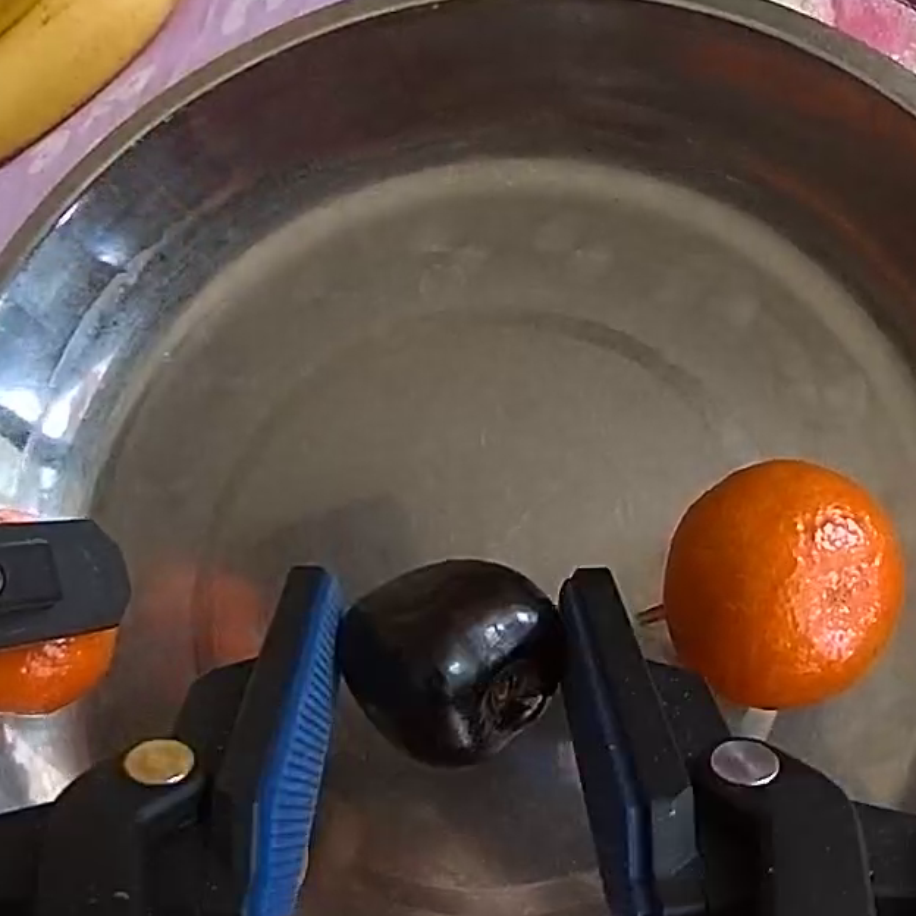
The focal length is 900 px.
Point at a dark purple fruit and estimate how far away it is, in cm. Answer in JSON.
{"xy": [451, 655], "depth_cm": 11.4}
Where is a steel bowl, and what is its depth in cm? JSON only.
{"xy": [483, 264], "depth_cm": 18.5}
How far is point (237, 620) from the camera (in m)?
0.17
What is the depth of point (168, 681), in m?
0.17
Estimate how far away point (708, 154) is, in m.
0.17
